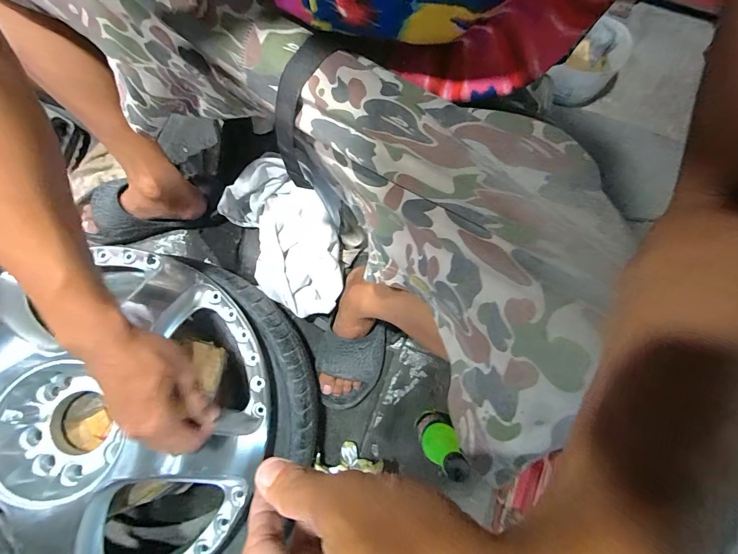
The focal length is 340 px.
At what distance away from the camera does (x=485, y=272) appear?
0.22 m

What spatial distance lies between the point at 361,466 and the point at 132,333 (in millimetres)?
437

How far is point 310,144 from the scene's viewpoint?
322 mm

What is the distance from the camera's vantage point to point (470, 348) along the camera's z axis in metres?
0.25

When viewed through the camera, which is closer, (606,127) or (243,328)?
(243,328)

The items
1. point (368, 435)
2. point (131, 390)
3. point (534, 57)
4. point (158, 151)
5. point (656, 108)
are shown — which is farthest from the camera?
point (656, 108)

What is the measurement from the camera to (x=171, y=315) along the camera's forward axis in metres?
0.41

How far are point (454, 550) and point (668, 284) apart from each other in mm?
138

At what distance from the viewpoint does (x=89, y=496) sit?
0.36 meters

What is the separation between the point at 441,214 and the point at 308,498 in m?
0.18

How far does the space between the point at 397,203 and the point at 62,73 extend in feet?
1.55

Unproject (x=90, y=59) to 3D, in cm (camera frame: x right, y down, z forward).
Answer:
(-35.4, -27.7, 42.8)

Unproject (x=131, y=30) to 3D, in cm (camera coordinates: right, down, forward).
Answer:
(-22.6, -23.5, 32.1)

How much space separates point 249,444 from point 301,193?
39.0cm

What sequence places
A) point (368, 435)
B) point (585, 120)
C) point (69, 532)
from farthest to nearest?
1. point (585, 120)
2. point (368, 435)
3. point (69, 532)

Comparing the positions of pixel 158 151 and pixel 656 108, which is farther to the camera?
pixel 656 108

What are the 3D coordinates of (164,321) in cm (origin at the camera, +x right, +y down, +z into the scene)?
(-24.8, 5.4, 40.8)

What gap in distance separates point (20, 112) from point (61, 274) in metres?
0.11

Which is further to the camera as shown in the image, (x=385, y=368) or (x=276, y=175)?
(x=385, y=368)

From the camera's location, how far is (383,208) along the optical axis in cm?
29.7

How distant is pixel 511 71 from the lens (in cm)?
23.6

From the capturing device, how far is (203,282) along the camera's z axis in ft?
1.47

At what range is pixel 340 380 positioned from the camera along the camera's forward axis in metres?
0.59
